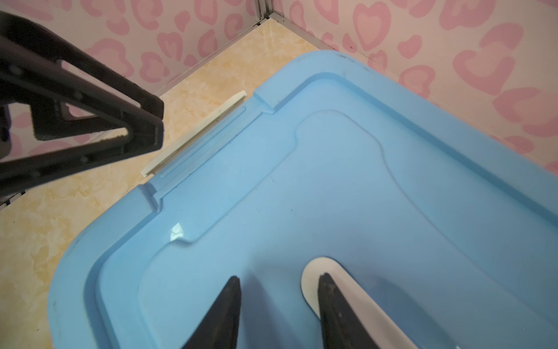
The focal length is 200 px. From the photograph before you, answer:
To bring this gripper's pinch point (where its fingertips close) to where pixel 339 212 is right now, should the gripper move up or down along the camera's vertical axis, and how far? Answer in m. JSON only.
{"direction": "up", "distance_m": 0.031}

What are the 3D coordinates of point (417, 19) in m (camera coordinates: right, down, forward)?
(0.205, -0.213, 0.285)

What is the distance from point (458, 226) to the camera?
0.10 meters

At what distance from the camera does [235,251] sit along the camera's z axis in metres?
0.11

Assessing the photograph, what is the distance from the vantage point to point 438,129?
11.4 centimetres

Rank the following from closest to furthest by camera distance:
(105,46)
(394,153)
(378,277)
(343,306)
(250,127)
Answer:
(343,306)
(378,277)
(394,153)
(250,127)
(105,46)

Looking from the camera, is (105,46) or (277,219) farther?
(105,46)

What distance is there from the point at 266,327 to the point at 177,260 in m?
0.06

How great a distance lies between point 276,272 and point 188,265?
0.05 m

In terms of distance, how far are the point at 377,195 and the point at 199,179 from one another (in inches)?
4.30

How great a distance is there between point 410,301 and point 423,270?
0.048 ft

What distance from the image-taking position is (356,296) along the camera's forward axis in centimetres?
9.1

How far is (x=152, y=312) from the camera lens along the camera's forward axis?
100mm

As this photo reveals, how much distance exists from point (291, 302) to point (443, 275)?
7.3 cm

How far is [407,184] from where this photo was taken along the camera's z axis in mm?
109

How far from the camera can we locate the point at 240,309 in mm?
96

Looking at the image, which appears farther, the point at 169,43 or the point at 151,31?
the point at 169,43

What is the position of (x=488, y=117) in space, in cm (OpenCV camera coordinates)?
(31.3, -8.0, 28.9)

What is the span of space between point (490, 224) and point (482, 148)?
0.04 m

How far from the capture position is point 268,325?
92 millimetres

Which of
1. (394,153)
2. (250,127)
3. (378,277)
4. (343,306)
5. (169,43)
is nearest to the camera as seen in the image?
(343,306)

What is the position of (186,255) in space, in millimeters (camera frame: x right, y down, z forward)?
(-51, 42, 109)

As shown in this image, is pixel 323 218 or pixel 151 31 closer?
pixel 323 218

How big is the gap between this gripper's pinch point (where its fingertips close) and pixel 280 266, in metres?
0.01

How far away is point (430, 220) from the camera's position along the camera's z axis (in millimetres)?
101

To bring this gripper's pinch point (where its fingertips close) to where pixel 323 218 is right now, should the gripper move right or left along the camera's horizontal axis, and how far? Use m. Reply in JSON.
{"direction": "right", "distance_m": 0.027}

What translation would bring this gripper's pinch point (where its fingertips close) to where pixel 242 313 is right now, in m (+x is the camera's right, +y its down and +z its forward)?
(-0.016, 0.013, 0.001)
